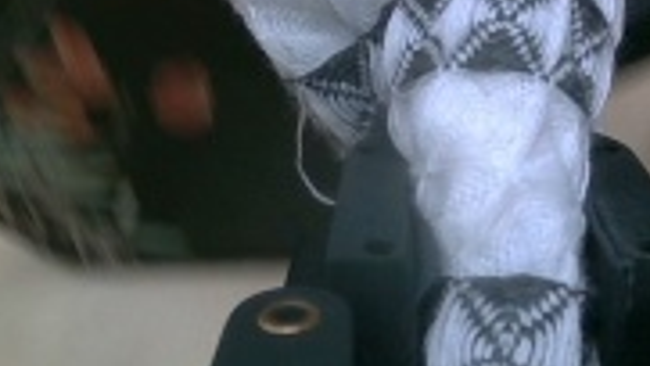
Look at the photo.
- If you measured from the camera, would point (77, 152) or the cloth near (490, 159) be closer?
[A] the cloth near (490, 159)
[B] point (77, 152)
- [A] the cloth near (490, 159)
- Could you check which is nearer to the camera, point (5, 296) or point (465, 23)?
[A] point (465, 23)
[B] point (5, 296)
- [A] point (465, 23)
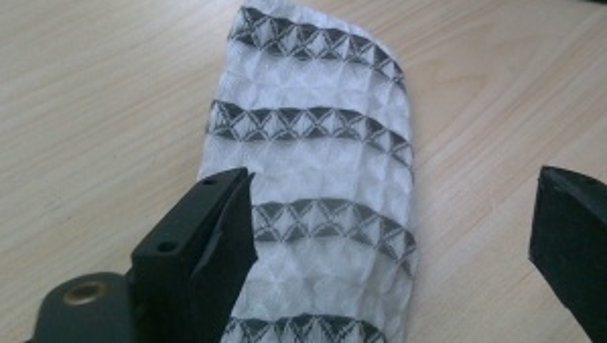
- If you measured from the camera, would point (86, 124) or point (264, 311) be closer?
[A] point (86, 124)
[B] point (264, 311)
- [B] point (264, 311)
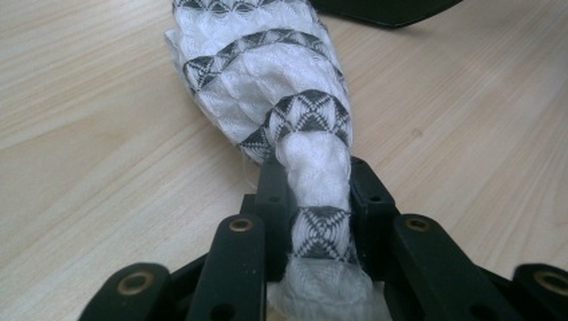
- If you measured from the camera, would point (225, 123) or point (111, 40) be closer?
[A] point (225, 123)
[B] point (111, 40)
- [A] point (225, 123)
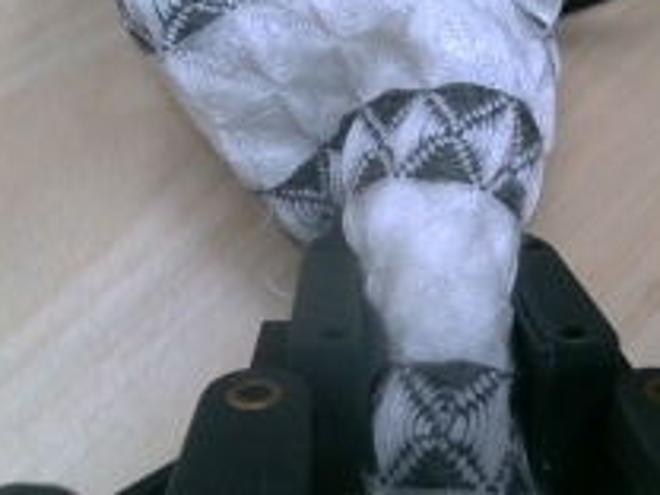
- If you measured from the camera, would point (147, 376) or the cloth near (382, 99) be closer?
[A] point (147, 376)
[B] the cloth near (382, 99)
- [B] the cloth near (382, 99)
